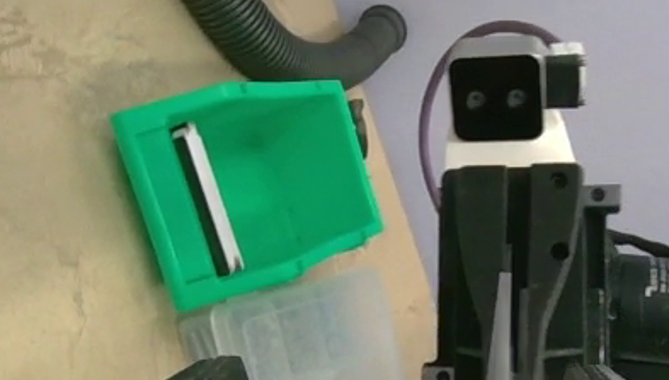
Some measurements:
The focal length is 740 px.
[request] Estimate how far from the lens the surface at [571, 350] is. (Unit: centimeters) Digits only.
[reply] 27.4
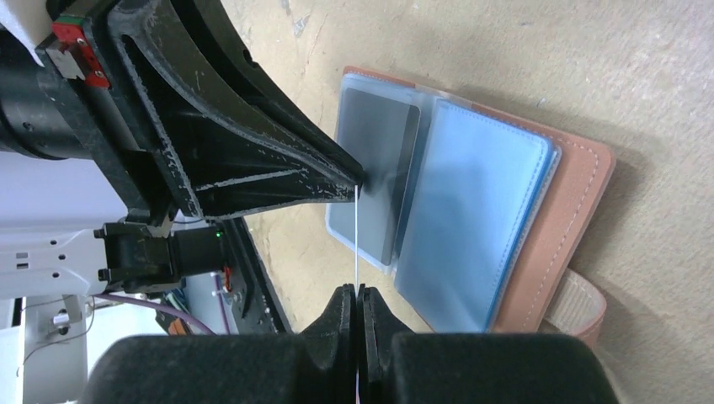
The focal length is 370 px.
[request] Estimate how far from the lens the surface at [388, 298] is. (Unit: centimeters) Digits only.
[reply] 22.0
